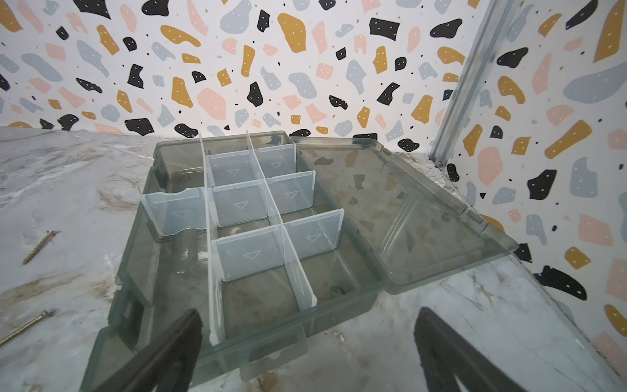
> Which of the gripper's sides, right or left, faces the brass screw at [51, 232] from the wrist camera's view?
left
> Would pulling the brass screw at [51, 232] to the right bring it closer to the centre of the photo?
yes
